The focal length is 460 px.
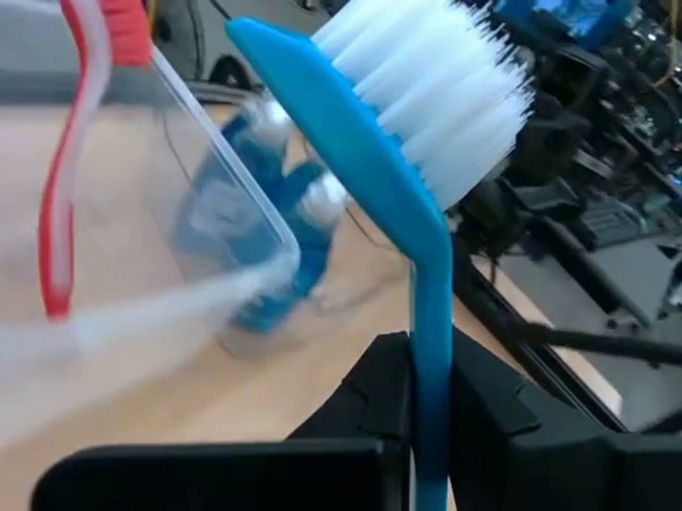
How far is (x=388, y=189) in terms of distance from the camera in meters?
0.079

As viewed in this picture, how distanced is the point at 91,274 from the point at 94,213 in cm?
6.9

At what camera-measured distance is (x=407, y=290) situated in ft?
2.021

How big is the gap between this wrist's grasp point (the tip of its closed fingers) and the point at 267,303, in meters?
0.308

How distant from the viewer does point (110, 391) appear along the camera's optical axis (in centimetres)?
33.2

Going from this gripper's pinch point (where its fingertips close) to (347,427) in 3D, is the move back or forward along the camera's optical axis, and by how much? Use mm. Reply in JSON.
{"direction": "back", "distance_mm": 47}

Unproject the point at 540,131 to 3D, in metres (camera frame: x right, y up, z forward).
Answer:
(0.190, 0.118, 0.425)

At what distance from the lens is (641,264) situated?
114.5cm

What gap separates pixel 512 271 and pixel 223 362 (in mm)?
612

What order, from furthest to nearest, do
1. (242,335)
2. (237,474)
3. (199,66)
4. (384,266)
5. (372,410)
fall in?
1. (199,66)
2. (384,266)
3. (242,335)
4. (372,410)
5. (237,474)

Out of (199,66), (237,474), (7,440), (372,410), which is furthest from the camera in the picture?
(199,66)

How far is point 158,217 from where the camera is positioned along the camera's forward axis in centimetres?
46.1

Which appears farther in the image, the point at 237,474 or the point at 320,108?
the point at 320,108

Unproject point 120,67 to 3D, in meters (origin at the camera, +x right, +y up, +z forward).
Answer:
(-0.170, 0.145, 0.366)

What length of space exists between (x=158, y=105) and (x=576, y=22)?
1139 millimetres

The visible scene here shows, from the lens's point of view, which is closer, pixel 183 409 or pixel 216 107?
pixel 183 409

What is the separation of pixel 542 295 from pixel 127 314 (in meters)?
0.794

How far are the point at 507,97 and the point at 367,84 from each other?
2.7cm

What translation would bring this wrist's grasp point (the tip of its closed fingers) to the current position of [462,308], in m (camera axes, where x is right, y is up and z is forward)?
(0.161, -0.058, 0.554)

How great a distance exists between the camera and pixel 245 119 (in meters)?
0.390

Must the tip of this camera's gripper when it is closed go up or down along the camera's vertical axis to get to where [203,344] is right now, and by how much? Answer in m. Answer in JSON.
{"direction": "down", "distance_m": 0.056}

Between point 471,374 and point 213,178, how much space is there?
319 millimetres

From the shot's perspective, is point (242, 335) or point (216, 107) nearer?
point (242, 335)

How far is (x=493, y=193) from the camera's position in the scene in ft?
2.068

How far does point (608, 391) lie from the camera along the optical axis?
0.725 meters

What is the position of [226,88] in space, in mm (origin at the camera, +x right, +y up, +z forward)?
(-162, 238, 670)

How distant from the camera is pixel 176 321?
227 mm
